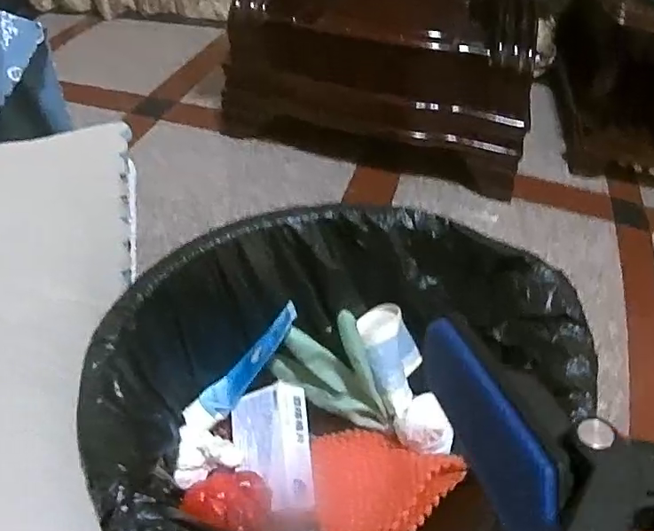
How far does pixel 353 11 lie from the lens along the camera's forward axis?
1273 mm

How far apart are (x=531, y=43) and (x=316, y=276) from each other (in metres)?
0.94

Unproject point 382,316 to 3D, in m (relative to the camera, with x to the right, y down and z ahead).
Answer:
(0.047, 0.044, 0.459)

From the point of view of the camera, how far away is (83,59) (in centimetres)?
178.3

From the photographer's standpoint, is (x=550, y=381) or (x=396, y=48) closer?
(x=550, y=381)

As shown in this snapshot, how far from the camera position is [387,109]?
49.35 inches

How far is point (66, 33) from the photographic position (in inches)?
77.92

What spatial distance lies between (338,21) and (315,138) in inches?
13.77

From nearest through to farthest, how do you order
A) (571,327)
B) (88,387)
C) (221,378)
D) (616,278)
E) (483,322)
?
(88,387) < (571,327) < (483,322) < (221,378) < (616,278)

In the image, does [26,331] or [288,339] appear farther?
[288,339]

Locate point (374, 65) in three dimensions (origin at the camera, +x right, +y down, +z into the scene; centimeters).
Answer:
(12.3, -45.6, 120.1)

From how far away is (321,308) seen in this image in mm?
479

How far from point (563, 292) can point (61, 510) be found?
0.37 meters

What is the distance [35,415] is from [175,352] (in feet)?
0.39

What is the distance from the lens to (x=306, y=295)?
472 millimetres

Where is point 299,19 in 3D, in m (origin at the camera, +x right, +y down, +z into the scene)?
(-0.050, -0.582, 1.202)

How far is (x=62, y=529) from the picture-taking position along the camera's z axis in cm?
28.0

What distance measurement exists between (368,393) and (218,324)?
0.14 metres

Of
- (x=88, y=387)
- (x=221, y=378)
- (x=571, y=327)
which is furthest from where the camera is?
(x=221, y=378)

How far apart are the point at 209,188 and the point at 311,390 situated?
2.997ft

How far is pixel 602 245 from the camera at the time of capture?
1215mm

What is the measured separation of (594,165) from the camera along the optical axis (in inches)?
55.02

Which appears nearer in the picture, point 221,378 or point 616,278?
point 221,378
